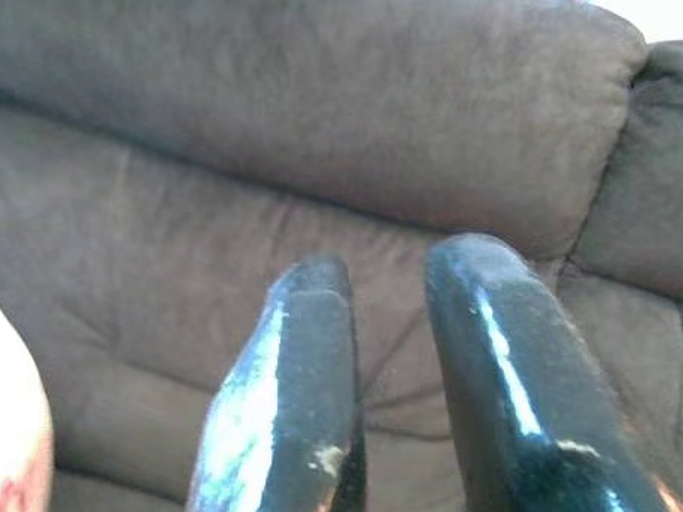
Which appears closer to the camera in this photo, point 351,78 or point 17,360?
point 17,360

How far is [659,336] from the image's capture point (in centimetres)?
53.2

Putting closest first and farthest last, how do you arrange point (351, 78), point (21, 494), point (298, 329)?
1. point (298, 329)
2. point (21, 494)
3. point (351, 78)

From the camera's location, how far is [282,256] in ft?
1.716

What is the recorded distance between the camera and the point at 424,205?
516mm

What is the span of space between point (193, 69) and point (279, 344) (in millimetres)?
467

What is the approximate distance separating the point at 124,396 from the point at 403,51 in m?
0.380

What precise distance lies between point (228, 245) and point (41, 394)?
0.634 ft

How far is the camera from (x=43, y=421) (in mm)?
413

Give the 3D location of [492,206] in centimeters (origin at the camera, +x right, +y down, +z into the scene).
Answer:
(12.6, -4.1, 51.4)

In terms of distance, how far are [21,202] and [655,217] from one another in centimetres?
54.4

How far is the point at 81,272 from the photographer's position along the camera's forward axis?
1.700 feet

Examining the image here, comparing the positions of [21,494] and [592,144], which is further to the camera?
[592,144]

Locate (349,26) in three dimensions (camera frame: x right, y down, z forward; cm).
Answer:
(0.6, -18.0, 47.7)

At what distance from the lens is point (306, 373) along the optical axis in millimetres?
62

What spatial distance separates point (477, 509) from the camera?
0.069m

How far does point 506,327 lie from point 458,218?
464mm

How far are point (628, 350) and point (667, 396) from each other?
0.164ft

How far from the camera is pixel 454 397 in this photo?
0.075 meters

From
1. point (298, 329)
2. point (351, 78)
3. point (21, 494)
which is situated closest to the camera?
point (298, 329)

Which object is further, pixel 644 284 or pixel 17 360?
pixel 644 284

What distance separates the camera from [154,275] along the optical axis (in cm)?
52.0

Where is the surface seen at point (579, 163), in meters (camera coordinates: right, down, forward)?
(0.195, -0.076, 0.508)
